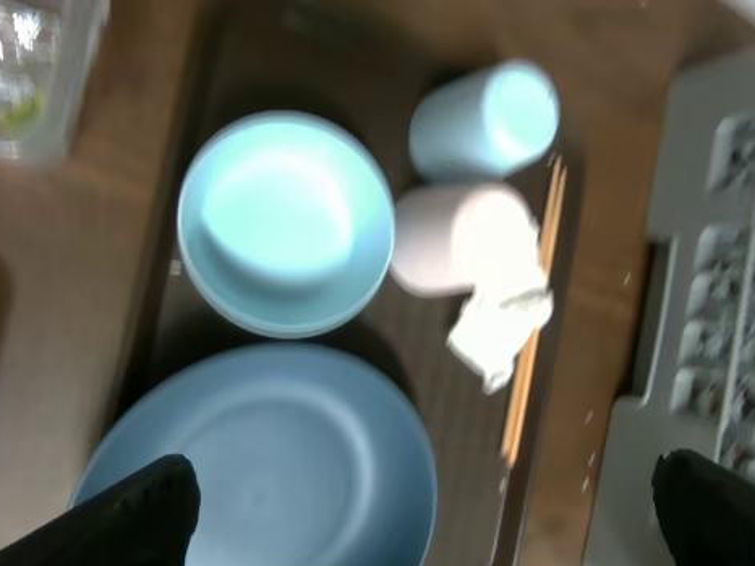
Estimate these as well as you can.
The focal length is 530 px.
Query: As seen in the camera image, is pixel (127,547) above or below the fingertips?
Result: In the camera image, pixel (127,547) is below the fingertips.
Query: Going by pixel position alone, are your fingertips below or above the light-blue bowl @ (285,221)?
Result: The fingertips appear below the light-blue bowl @ (285,221) in the picture.
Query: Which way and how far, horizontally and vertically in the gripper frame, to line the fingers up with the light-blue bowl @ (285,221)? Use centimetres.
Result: To line the gripper up with the light-blue bowl @ (285,221) in its own frame, it should move 9.1 centimetres left and 3.4 centimetres down.
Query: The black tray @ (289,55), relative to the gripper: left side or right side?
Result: With the gripper as reference, the black tray @ (289,55) sits to the left.
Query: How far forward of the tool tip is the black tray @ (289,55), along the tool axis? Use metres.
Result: Looking down the gripper's axis, the fingertips are behind the black tray @ (289,55) by 0.296 metres.
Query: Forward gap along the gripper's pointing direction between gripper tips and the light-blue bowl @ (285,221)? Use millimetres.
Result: Projected onto the approach axis, the distance from the fingertips to the light-blue bowl @ (285,221) comes to 250 millimetres.
